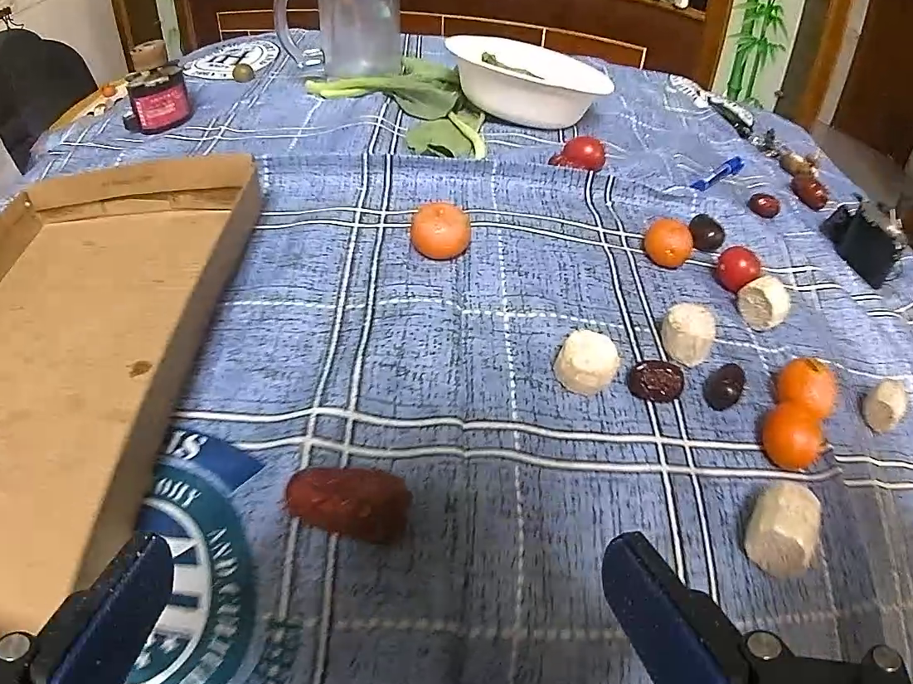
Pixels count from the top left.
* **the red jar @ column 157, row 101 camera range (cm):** 38.6
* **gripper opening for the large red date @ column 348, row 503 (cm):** 2.5
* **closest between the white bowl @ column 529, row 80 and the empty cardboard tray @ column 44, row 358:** empty cardboard tray
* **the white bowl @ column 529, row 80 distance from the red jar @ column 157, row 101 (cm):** 32.9
